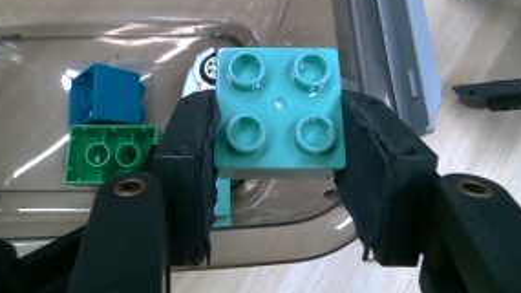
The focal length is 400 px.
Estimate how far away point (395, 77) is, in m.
0.144
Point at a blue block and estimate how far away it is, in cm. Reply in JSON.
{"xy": [110, 94], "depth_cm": 21.9}
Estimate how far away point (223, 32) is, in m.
0.267
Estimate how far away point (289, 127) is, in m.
0.099
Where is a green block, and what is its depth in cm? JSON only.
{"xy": [110, 154], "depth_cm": 21.3}
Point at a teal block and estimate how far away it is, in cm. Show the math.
Position in the image: (276, 112)
Edges: (275, 48), (281, 177)
Size in pixels = √((281 − 275)² + (177 − 48)²) = 129 px
Actual size ≈ 3.4 cm
Depth = focal length × actual size / size in pixels = 400 × 3.4 / 129 = 10.5 cm
